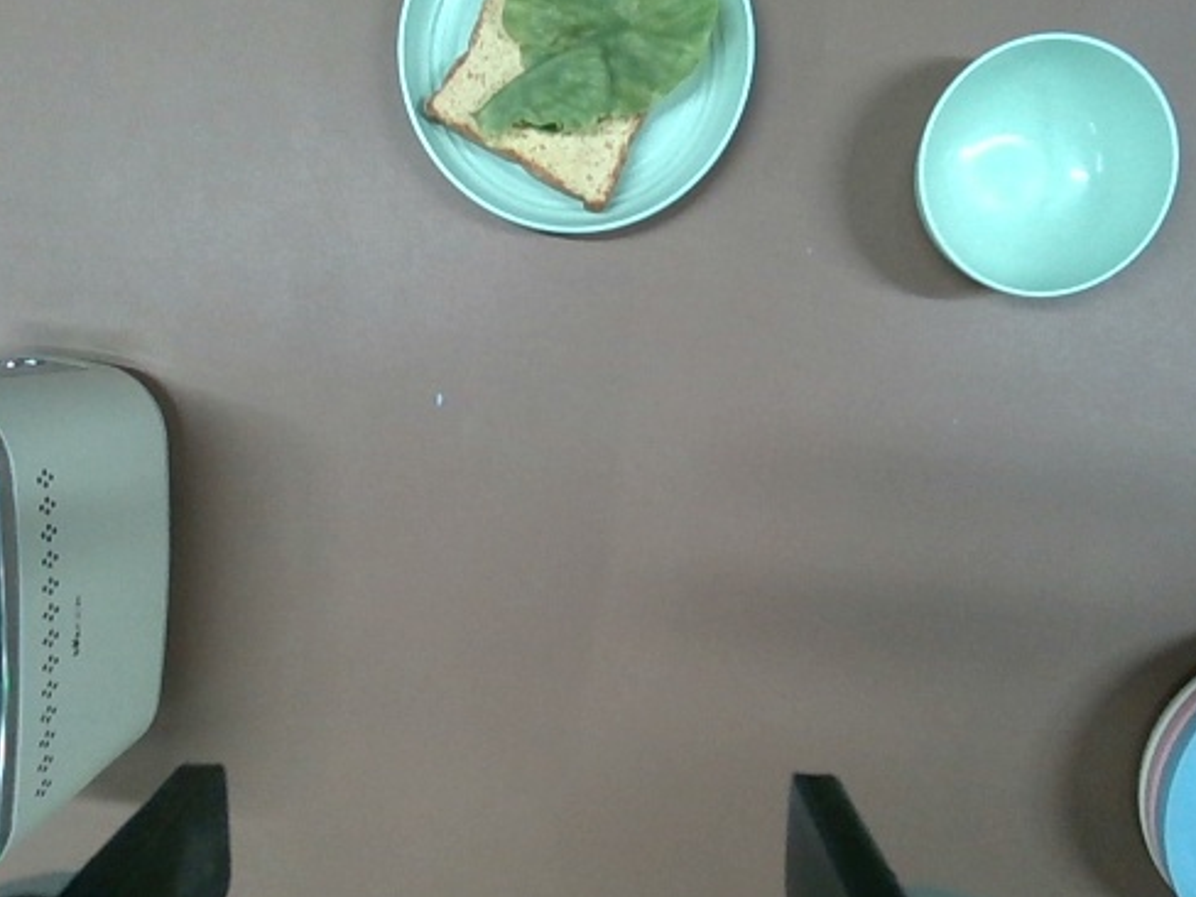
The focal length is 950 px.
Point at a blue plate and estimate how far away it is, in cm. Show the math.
Pixel: (689, 131)
Edge pixels: (398, 50), (753, 50)
Size in the image = 753 - 398 = 355 px
Real size ~ 20.0 cm
Depth = focal length * real size / size in the image = 950 * 20.0 / 355 = 53.5 cm
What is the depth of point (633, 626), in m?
0.596
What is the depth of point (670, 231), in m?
0.562
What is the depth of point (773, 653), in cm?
59.5
